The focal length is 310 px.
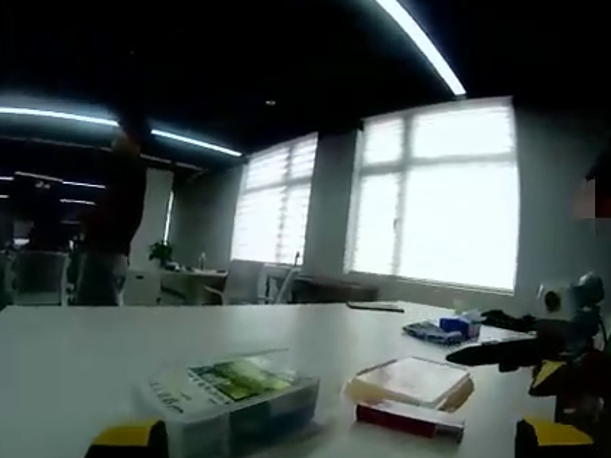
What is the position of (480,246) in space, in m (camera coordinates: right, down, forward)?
(1.456, 0.104, 2.280)

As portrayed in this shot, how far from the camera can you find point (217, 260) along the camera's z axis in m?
5.27

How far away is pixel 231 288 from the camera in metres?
3.42

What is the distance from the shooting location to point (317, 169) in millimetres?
3959

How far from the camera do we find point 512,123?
2192 millimetres

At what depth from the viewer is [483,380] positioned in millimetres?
489

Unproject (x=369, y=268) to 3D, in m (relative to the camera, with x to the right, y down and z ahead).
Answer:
(0.657, 0.401, 3.120)

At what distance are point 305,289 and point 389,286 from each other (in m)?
0.96

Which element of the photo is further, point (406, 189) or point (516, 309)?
point (406, 189)

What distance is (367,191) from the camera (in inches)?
130.51

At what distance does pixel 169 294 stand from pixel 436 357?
388.7 cm

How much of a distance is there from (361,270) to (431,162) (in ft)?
4.39

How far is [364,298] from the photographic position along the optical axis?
2.95 m

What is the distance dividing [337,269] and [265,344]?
109.36 inches

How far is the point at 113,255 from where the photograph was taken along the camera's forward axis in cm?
167.9

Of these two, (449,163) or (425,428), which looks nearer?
(425,428)

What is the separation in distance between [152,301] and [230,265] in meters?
1.22

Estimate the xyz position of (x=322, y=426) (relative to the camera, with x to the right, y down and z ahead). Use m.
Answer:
(0.015, 0.241, 0.321)

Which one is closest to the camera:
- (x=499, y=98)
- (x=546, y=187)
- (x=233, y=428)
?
(x=233, y=428)

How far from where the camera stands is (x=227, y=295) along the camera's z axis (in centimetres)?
337.2

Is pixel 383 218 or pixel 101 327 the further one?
pixel 383 218

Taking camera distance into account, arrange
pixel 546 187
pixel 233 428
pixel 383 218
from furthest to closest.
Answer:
1. pixel 383 218
2. pixel 546 187
3. pixel 233 428

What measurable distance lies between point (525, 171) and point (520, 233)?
54.5 cm
